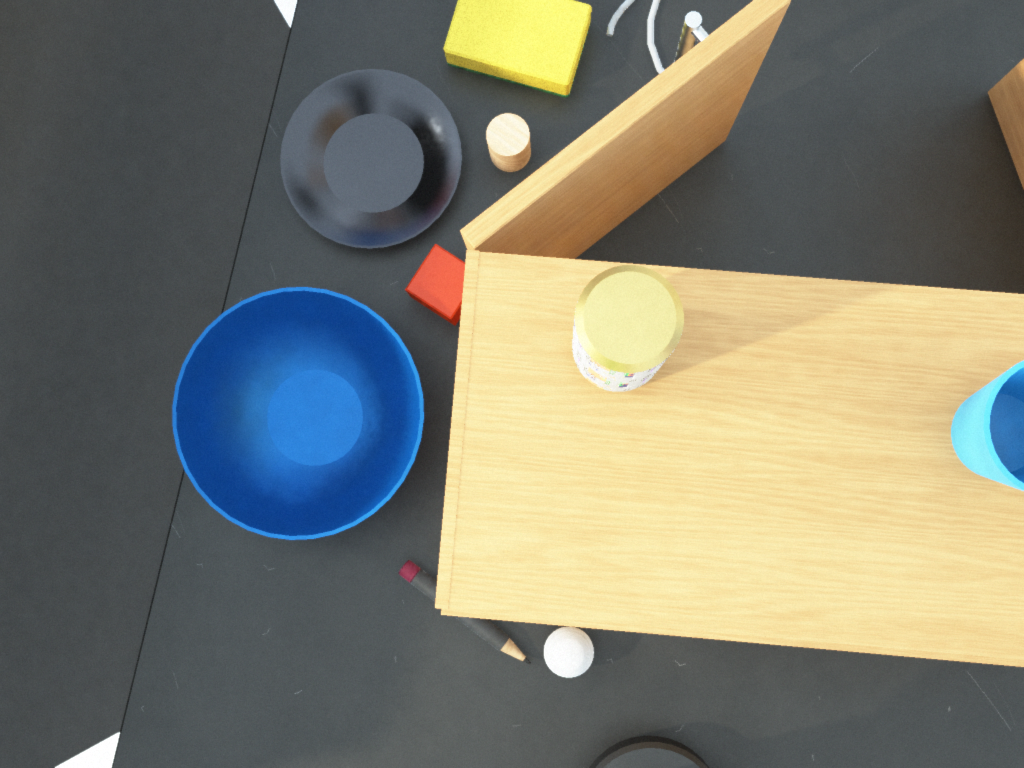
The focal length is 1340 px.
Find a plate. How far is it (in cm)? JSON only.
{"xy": [371, 158], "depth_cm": 112.4}
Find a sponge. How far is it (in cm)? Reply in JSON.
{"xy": [520, 41], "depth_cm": 109.2}
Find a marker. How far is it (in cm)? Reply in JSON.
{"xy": [473, 624], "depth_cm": 108.0}
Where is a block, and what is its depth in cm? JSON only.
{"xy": [439, 284], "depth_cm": 107.2}
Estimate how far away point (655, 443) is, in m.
0.78
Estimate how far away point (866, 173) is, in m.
1.11
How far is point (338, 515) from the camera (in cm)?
106.3
